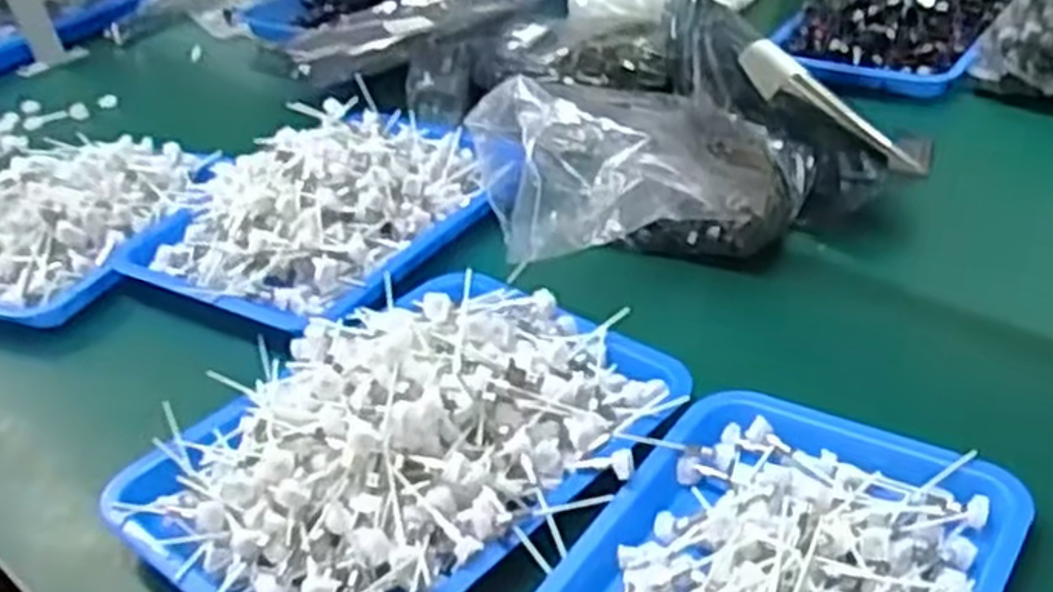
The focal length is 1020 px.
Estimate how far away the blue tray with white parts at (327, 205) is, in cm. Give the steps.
Edge pixels: (120, 270), (480, 166)
Actual size ≈ 33.7 cm
Size in pixels = √((480 − 120)² + (270 − 166)²) = 375 px
Depth = focal length × actual size ÷ size in pixels = 1020 × 33.7 ÷ 375 = 91.7 cm
